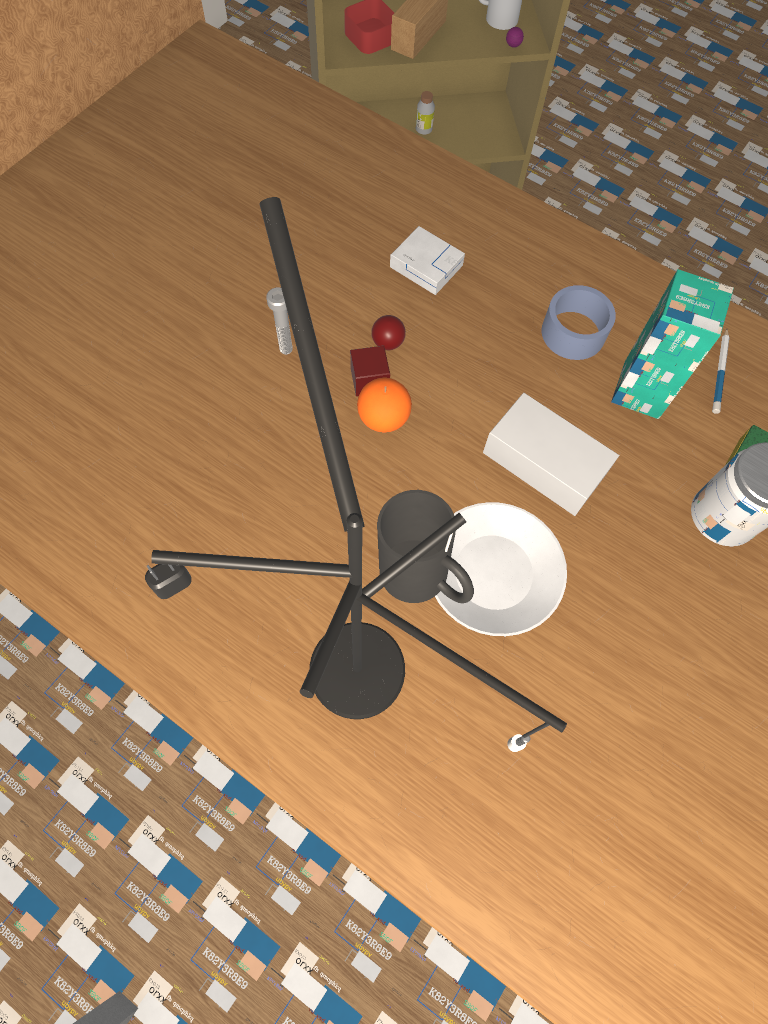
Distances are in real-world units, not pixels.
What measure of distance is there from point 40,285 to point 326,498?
0.541 meters

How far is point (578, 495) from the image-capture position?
90.2cm

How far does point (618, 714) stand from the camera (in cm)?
85.0

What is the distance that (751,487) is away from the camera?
0.826 meters

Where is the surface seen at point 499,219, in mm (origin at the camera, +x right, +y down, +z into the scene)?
(180, -456, 1140)

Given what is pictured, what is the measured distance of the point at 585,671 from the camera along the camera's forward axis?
2.850 ft

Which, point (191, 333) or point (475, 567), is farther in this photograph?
point (191, 333)

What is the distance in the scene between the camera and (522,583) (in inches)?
35.62

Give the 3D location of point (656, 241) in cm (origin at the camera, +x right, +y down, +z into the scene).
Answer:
(82.6, -82.0, 222.1)

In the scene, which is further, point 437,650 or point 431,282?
point 431,282

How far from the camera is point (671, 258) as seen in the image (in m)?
2.196

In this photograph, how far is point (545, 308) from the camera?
1076mm

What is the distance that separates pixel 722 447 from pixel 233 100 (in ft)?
3.148

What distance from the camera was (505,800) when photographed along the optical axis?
2.658 feet

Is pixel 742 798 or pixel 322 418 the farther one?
pixel 742 798

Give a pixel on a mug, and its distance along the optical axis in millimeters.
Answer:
(408, 531), 738 millimeters

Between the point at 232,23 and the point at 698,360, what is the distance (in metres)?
2.433

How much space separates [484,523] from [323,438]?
0.519 meters
